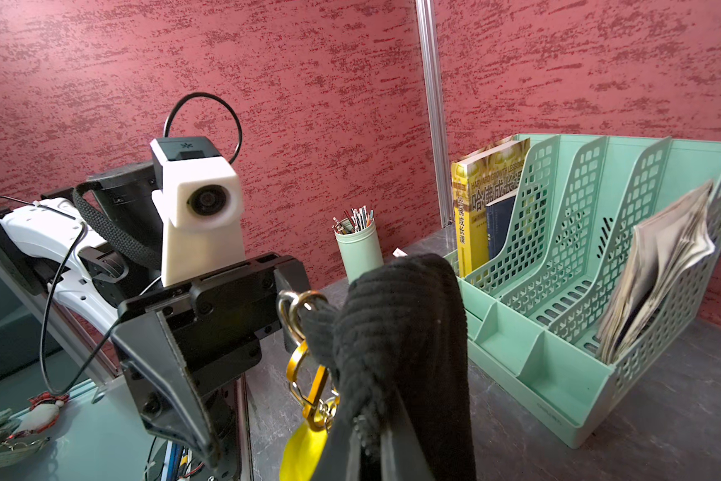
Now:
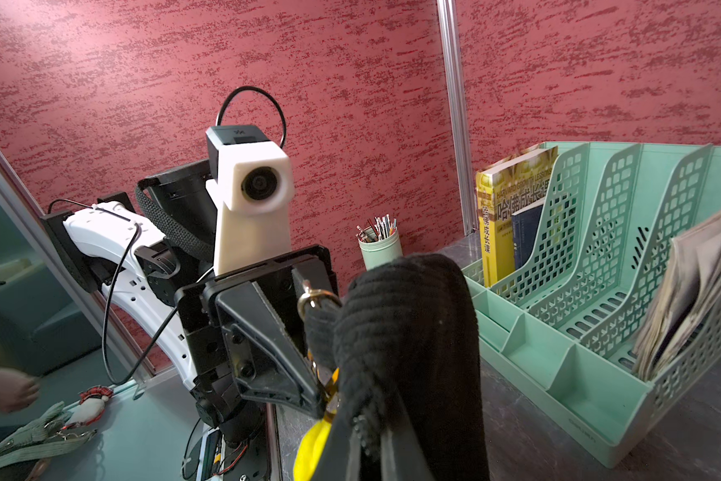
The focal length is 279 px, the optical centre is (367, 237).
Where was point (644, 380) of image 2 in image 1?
[607, 363]
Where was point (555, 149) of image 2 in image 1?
[527, 141]
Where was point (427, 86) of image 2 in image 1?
[405, 76]
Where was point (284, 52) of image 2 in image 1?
[254, 33]
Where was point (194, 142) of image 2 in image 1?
[156, 127]
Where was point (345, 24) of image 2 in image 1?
[320, 7]
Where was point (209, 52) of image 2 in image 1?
[170, 29]
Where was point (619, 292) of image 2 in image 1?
[585, 280]
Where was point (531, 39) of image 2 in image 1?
[506, 30]
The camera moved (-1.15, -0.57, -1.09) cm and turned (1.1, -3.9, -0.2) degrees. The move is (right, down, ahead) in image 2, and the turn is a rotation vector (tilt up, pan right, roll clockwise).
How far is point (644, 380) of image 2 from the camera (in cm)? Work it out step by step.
Match in image 1: (607, 363)
Lens distortion: small, but non-square pixels can throw off triangulation
Depth ~ 37.4 cm
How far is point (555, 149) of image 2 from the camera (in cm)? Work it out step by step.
Match in image 1: (527, 141)
Lens distortion: small
With the camera's turn undone = (527, 141) rotated by (-1.1, 3.9, 0.2) degrees = (552, 144)
Disparity in y = 144 - 149 = -5 px, too small to triangulate
Depth ~ 54.1 cm
